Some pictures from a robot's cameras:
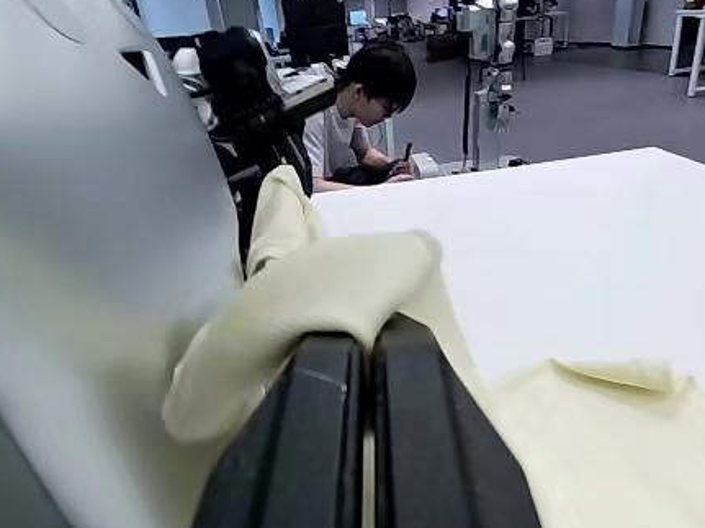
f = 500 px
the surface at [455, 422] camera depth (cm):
6
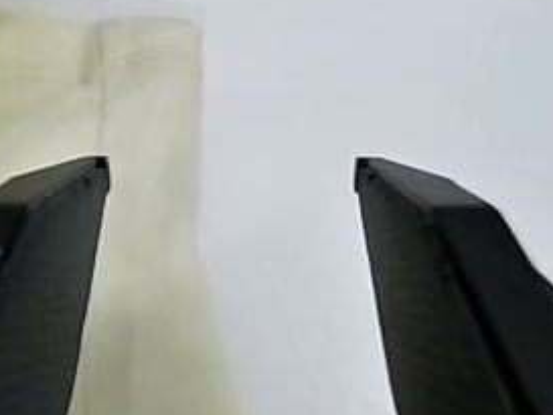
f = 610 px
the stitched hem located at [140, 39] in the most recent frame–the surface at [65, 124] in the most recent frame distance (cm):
3
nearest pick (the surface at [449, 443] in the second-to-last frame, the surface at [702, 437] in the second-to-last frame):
surface at [449, 443] in the second-to-last frame
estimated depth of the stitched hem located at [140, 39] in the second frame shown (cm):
16
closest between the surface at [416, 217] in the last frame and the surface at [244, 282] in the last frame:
surface at [416, 217] in the last frame
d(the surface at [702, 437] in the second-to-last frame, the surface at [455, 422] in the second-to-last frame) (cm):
34
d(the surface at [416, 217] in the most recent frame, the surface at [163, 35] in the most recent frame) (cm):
11
